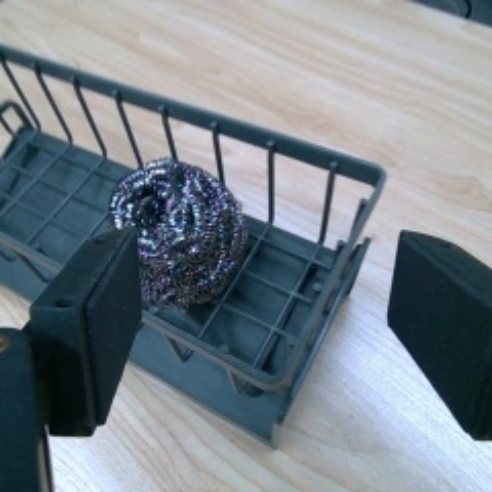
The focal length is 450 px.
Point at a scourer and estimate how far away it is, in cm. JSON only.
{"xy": [179, 244], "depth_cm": 16.0}
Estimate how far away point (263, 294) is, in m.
0.210
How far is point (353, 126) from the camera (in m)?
0.315
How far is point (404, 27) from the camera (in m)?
0.370
